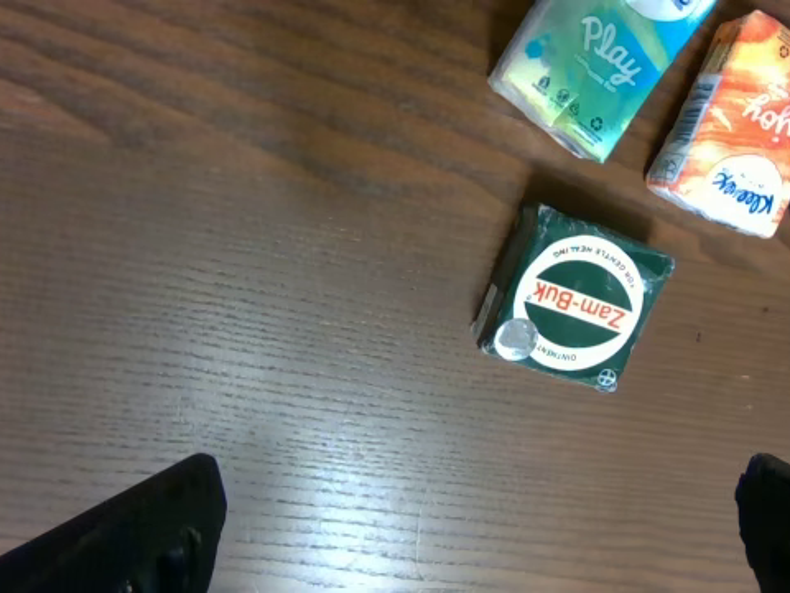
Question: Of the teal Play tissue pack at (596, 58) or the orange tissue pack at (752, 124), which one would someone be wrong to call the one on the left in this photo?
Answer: the orange tissue pack

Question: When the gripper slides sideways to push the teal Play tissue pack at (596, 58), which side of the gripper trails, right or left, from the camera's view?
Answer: left

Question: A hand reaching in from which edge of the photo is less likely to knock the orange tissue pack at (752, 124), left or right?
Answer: left

